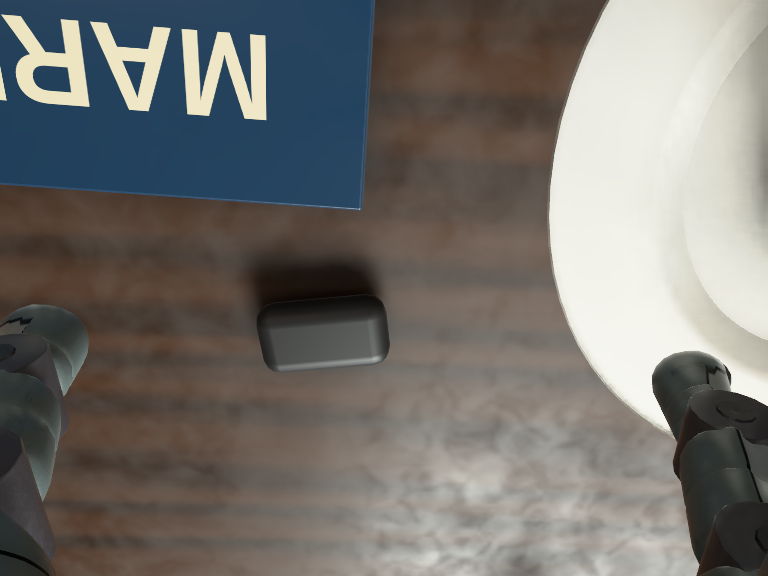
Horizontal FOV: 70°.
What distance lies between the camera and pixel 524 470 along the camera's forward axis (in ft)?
1.545

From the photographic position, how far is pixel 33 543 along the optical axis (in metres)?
0.068

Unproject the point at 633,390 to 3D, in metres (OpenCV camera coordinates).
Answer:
(0.092, 0.038, 0.202)

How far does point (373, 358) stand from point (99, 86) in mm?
243

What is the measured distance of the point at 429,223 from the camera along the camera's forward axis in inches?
15.13

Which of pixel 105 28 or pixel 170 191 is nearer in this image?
pixel 105 28

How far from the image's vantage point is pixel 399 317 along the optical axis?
414mm

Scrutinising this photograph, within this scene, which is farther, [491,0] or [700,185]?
[491,0]

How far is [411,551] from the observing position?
0.509 metres

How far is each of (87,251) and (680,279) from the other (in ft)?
1.231

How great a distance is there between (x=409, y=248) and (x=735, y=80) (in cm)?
24.2

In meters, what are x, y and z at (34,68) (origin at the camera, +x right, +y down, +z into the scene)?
(-0.203, -0.127, 0.320)

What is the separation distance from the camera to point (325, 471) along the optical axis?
47.3 cm

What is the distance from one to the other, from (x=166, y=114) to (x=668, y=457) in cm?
46.4

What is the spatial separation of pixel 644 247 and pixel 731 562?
12.5cm

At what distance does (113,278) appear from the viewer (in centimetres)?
40.2

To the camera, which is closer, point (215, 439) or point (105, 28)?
point (105, 28)

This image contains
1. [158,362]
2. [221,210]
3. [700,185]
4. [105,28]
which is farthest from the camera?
[158,362]

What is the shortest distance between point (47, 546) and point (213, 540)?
47.7 cm

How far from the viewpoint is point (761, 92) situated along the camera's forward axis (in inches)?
6.78

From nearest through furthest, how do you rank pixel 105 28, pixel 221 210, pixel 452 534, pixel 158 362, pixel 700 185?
pixel 700 185 → pixel 105 28 → pixel 221 210 → pixel 158 362 → pixel 452 534

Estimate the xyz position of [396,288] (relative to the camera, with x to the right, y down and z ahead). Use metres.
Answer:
(0.009, 0.000, 0.404)

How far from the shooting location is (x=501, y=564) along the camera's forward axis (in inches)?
20.29
